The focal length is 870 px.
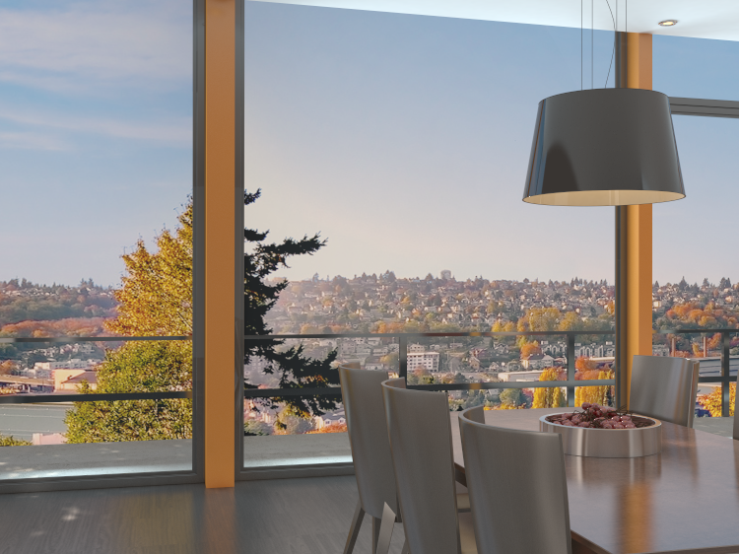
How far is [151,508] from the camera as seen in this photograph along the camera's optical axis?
16.7 ft

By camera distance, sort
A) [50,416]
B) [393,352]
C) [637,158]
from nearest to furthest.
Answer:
[637,158]
[50,416]
[393,352]

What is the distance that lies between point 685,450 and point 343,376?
1303 mm

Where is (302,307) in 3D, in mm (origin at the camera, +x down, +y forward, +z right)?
(205, 5956, -452)

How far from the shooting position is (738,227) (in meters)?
6.78

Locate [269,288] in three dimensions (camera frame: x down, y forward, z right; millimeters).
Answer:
(77, 5902, -674)

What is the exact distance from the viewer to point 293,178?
5949 mm

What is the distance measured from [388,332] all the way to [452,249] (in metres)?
0.75

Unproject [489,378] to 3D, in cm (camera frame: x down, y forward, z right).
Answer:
(73, 627, 86)

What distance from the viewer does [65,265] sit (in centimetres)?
560

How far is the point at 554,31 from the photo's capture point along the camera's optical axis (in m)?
6.42

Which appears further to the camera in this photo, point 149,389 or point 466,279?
point 466,279

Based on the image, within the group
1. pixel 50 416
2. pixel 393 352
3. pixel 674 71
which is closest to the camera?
pixel 50 416

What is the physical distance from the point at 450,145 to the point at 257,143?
137cm

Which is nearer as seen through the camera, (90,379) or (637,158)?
(637,158)

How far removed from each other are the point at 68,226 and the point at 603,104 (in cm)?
383

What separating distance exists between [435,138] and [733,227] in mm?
2510

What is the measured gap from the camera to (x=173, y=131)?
5.77m

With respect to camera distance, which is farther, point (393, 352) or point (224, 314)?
point (393, 352)

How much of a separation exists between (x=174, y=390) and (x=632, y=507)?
13.1 feet

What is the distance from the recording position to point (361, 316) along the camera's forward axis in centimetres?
605

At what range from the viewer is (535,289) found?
6365 mm

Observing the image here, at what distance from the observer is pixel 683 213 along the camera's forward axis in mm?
6665
